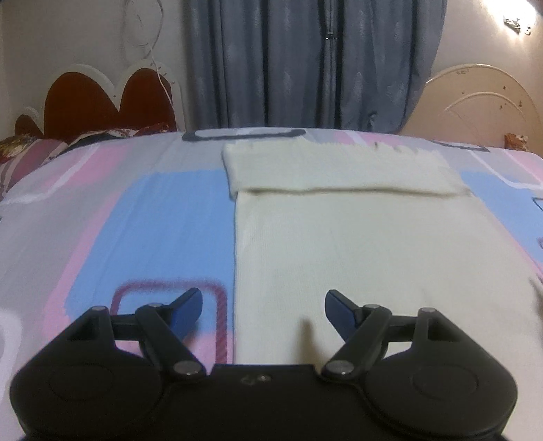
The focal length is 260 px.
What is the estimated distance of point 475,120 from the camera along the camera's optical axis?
125.6cm

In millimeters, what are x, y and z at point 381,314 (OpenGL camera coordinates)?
(45, -38, -94)

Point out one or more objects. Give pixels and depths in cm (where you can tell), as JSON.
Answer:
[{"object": "cream knitted garment", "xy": [357, 247], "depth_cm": 24.6}, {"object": "bed", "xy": [159, 212], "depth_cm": 28.9}, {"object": "red scalloped headboard", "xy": [107, 100], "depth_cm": 113.0}, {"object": "doubled band", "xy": [333, 166]}]

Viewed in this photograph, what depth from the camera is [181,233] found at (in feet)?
0.86

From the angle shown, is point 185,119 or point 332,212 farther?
point 185,119

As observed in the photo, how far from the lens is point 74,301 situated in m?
0.18

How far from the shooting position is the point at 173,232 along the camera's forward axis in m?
0.26

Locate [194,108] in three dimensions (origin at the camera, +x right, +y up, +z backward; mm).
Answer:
(-405, 599, -1239)

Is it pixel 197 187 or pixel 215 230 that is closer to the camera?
pixel 215 230

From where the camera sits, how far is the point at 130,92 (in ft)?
3.72

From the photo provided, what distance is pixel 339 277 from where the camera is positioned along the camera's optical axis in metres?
0.22

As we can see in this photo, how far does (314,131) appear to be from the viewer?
1.677ft

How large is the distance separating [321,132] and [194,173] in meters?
0.28

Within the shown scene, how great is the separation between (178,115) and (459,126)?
174.3cm

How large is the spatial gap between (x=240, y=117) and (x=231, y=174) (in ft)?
3.28

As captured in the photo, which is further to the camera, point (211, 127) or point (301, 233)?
point (211, 127)

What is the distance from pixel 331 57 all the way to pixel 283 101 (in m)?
0.35

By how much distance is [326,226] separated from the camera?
10.69 inches
